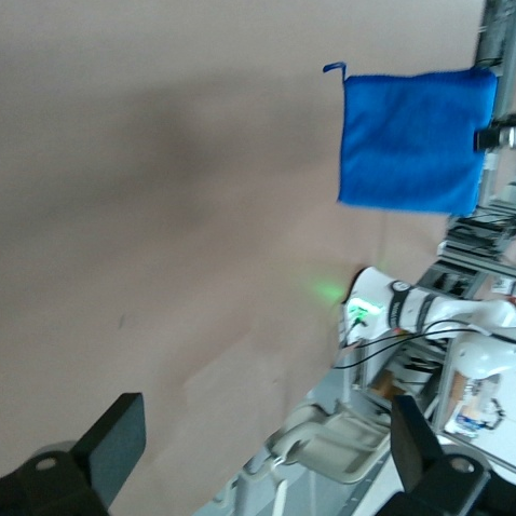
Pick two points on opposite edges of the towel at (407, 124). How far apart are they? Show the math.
True span ≈ 13.7 cm
Endpoints: (404, 210), (410, 77)
Span in pixels = √((410 - 404)² + (210 - 77)²) = 133 px
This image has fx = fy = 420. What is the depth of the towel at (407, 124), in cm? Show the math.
Depth = focal length · true span / span in pixels = 420 · 13.7 / 133 = 43.3 cm
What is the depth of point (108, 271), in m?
0.532
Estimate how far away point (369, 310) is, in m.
1.097
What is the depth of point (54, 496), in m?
0.090
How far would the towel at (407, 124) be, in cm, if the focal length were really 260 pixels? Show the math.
Depth = focal length · true span / span in pixels = 260 · 13.7 / 133 = 26.8 cm
